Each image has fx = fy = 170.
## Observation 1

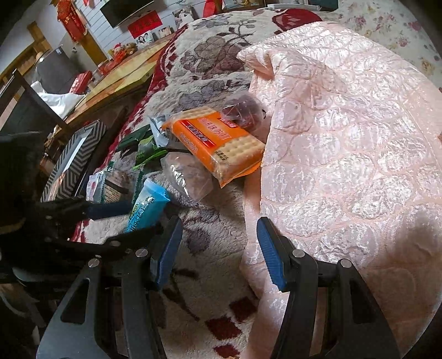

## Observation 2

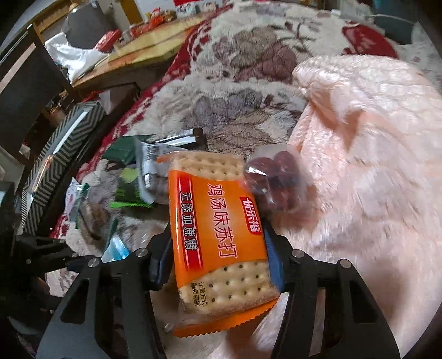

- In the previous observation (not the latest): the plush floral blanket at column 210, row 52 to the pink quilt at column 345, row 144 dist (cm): 39
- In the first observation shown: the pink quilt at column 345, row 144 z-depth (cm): 10
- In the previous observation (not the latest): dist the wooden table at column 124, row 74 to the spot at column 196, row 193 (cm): 89
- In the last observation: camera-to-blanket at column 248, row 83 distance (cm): 25
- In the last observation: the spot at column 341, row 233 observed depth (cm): 9
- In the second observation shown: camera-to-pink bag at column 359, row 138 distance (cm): 8
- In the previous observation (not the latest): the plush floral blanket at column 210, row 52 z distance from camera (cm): 33
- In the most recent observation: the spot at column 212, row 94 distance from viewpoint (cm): 23
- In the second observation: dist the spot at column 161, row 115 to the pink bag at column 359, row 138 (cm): 25
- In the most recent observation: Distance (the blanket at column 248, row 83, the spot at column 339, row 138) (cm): 19
